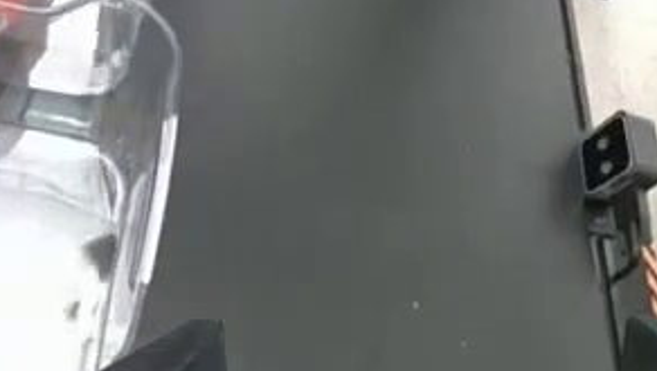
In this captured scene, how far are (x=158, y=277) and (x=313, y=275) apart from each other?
0.080m

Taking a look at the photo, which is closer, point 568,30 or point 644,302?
point 644,302

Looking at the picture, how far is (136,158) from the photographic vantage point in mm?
376

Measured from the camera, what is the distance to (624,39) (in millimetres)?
1981

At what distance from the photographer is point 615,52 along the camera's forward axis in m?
1.942

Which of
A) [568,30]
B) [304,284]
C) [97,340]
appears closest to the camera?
[97,340]

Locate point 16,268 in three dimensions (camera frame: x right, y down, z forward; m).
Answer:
(-0.144, 0.039, 0.341)

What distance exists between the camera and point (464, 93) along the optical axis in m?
0.484

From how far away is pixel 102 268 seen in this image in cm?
35.3

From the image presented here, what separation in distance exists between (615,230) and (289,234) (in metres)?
0.217

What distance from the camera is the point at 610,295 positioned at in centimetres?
44.2

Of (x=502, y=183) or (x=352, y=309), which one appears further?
(x=502, y=183)

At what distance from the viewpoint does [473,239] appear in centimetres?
43.0

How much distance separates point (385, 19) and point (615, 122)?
16.5cm

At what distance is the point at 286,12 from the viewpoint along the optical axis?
46.8cm

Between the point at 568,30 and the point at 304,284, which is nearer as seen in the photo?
the point at 304,284

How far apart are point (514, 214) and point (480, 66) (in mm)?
113

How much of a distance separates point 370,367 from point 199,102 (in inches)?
6.86

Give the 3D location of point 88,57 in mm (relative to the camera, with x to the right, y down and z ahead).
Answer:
(-116, -62, 362)

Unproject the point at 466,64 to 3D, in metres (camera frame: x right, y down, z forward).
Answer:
(0.094, -0.082, 0.497)

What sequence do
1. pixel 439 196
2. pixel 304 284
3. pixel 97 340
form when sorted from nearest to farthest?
pixel 97 340 → pixel 304 284 → pixel 439 196

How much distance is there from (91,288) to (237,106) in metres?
0.135

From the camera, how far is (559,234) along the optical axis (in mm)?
453
